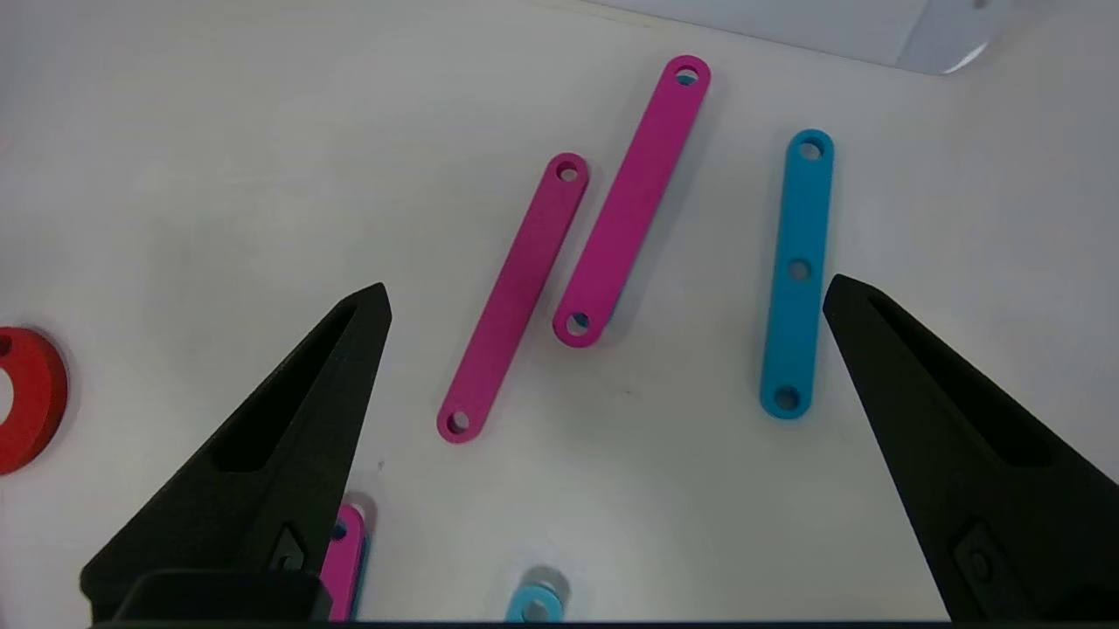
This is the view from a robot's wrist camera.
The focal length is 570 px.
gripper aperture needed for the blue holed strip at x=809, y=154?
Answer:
1.9cm.
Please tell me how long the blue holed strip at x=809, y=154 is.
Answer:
11.8cm.
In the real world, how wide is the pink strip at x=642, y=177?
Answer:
2.0cm.
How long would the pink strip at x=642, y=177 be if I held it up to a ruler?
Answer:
13.1cm.
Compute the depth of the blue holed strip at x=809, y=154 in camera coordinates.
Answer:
23.6cm.
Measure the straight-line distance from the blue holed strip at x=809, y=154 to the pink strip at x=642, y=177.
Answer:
7.2cm.
